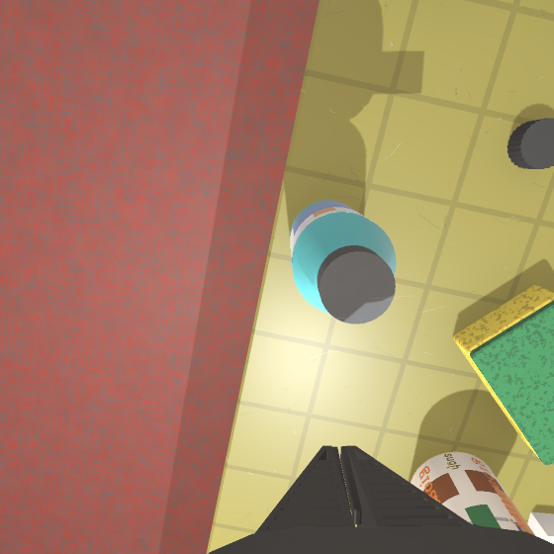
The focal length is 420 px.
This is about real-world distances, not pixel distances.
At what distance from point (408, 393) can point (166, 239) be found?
915mm

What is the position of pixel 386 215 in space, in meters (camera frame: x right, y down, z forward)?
(0.073, -0.041, 0.280)

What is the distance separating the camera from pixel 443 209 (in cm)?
27.9

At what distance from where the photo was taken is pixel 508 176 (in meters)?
0.273

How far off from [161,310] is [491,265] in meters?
1.005

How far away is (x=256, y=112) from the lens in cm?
103.4

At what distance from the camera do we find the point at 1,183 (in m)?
1.088

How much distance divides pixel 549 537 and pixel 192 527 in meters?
1.305

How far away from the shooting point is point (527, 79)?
25.8 centimetres

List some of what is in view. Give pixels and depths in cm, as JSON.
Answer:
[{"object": "bottle", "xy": [342, 261], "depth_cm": 16.3}, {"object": "cap", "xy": [532, 144], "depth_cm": 25.2}, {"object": "cube", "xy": [542, 525], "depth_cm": 32.7}, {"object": "can", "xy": [469, 491], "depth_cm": 28.4}, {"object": "sponge", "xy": [518, 364], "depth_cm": 27.0}]

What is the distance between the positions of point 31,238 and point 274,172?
2.216ft

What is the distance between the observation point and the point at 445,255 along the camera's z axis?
0.941 ft

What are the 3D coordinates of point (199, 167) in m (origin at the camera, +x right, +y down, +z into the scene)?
(-0.198, -0.279, 1.070)

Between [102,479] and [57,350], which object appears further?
[102,479]

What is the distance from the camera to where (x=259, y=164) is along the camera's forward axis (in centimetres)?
106.6

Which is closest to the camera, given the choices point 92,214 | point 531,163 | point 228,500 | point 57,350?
point 531,163

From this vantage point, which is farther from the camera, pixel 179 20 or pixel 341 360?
pixel 179 20

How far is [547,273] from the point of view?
0.289 meters
